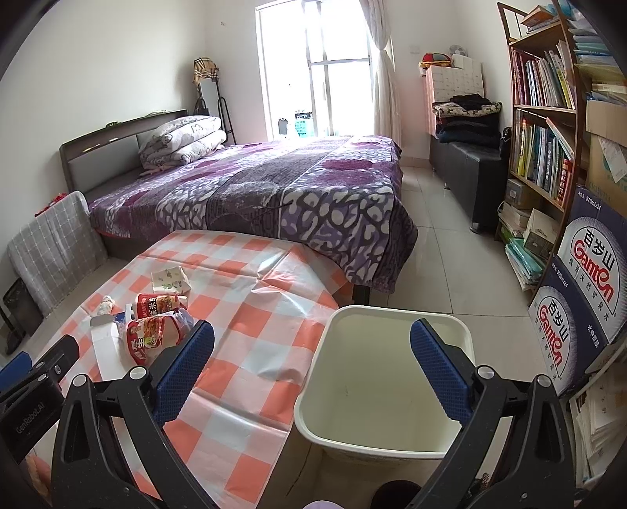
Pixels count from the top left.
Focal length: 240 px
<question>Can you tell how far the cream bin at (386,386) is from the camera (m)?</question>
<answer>0.432 m</answer>
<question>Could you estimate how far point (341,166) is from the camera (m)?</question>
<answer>0.768 m</answer>
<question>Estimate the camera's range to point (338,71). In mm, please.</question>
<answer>2002 mm</answer>
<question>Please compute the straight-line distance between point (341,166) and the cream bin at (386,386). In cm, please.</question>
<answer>66.2 cm</answer>
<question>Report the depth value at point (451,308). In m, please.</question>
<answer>0.670 m</answer>
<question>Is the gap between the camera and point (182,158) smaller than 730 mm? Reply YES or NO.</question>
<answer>NO</answer>
